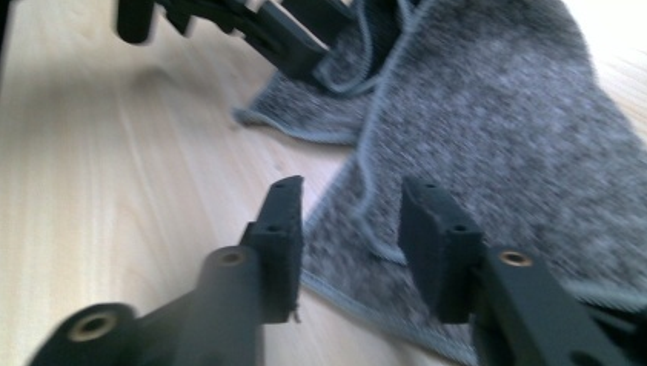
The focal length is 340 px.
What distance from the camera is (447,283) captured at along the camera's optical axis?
0.233ft

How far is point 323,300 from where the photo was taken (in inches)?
5.07

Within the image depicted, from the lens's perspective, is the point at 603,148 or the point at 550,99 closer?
the point at 603,148

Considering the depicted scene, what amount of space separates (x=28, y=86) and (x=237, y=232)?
0.232 m

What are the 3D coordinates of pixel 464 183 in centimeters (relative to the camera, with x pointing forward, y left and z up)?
(12.2, -5.2, 0.0)

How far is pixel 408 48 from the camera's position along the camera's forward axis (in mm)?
166

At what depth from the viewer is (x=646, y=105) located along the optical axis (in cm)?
17.1

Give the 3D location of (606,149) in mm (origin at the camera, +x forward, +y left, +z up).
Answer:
(103, -87, 10)

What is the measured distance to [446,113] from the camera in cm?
14.5

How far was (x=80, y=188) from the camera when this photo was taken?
0.592 feet

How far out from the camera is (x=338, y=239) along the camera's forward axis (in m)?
0.125

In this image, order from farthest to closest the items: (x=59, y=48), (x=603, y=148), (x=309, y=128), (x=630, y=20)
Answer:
(x=59, y=48), (x=630, y=20), (x=309, y=128), (x=603, y=148)

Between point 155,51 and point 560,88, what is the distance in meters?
0.270

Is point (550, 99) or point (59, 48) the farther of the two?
point (59, 48)

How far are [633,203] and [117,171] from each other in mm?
221

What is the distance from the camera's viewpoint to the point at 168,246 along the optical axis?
0.151m

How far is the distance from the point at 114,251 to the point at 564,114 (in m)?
0.195

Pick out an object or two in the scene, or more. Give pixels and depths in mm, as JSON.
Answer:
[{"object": "towel", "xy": [520, 137], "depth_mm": 121}]
